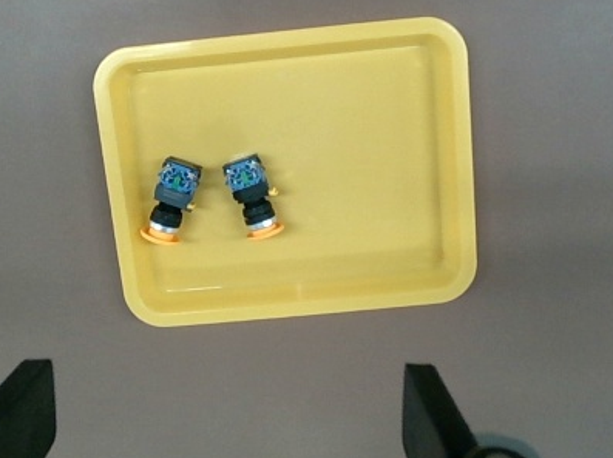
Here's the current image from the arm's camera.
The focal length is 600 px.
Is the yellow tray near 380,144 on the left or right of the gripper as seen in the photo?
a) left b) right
b
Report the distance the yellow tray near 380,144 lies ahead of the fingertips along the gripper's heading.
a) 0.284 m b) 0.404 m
b
